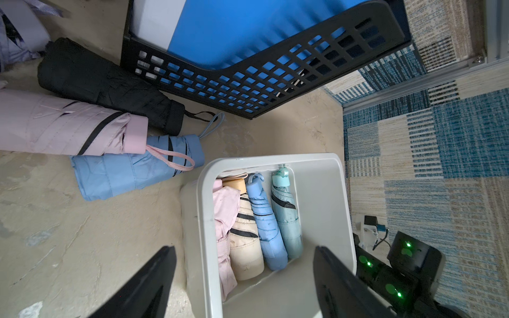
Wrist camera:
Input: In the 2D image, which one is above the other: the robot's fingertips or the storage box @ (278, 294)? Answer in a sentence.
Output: The robot's fingertips appear above the storage box @ (278, 294) in the 2D image.
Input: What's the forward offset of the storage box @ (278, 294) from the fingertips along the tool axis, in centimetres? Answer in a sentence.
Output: The fingertips would come level with the storage box @ (278, 294) after a forward move of 9.3 cm.
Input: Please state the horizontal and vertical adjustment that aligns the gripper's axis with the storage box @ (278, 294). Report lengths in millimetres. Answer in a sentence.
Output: To line the gripper up with the storage box @ (278, 294) in its own frame, it should move 51 mm right and 220 mm down.
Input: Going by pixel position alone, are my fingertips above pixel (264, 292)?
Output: Yes.
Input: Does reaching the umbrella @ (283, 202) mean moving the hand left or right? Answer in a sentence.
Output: In this image, the umbrella @ (283, 202) sits on the gripper's right.
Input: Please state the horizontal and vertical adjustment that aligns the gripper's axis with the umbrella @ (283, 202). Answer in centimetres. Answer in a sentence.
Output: The alignment correction needed for the umbrella @ (283, 202) in the end effector's frame is 7.7 cm right and 15.9 cm down.
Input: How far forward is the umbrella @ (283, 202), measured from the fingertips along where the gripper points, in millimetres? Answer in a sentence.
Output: The fingertips would come level with the umbrella @ (283, 202) after a forward move of 221 mm.
